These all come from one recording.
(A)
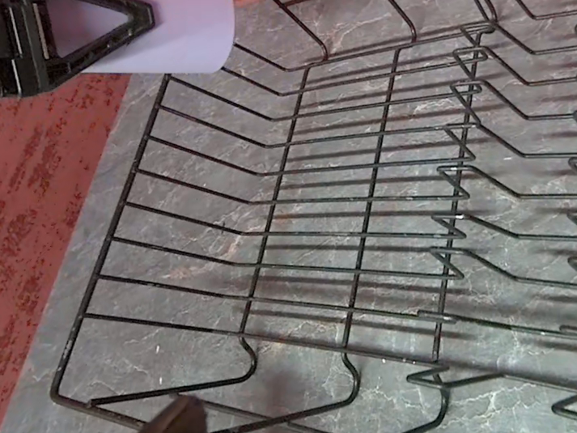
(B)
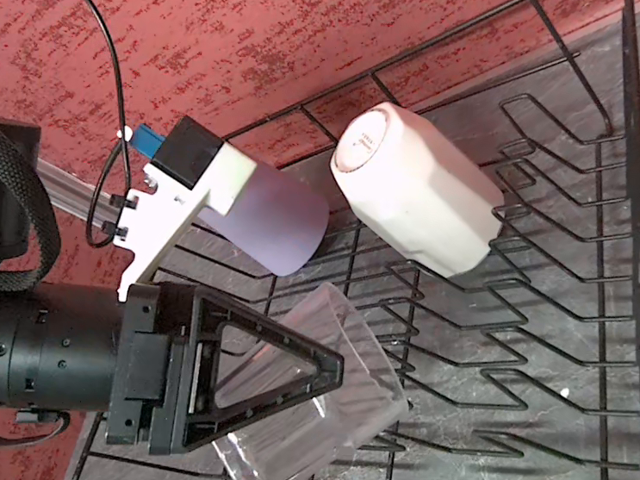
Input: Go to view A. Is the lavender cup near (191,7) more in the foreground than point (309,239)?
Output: yes
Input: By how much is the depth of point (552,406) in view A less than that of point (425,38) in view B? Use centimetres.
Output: 22.2 cm
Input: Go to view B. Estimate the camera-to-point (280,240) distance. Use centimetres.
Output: around 52.9 cm
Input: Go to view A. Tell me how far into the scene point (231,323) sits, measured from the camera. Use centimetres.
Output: around 53.6 cm
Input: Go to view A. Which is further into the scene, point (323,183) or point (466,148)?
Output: point (323,183)
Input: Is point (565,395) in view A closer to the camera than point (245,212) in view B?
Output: yes
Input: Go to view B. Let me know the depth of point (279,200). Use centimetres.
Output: around 52.2 cm
